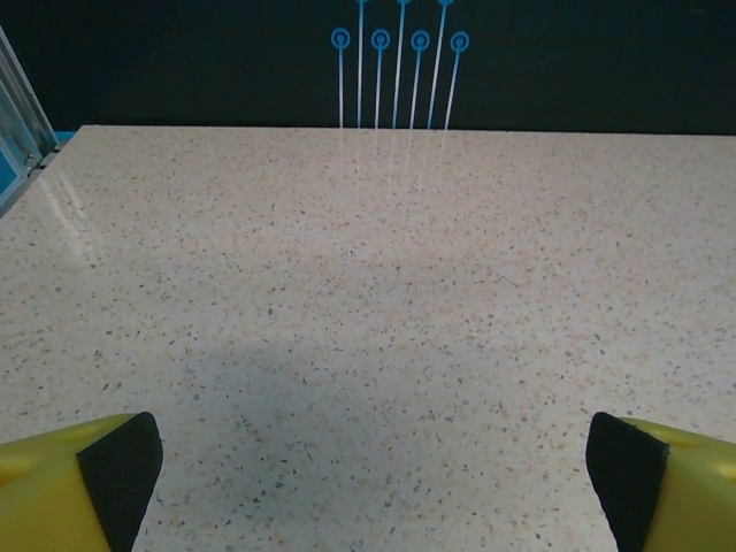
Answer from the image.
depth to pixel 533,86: 0.447 m
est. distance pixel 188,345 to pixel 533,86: 0.400 m
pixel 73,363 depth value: 0.260 m
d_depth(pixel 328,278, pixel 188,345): 0.043 m
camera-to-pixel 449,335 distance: 0.283 m
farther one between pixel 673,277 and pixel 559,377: Pixel 673,277
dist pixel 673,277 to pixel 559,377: 0.141 m
